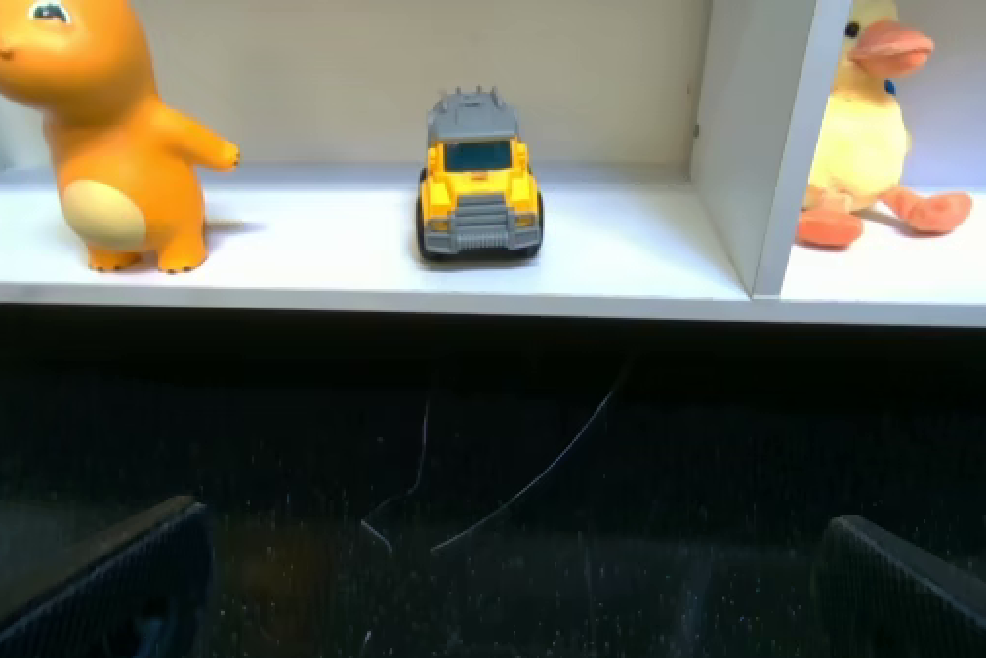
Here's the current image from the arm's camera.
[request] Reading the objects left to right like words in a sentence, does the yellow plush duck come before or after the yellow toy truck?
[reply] After
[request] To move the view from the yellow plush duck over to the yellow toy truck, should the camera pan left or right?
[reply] Left
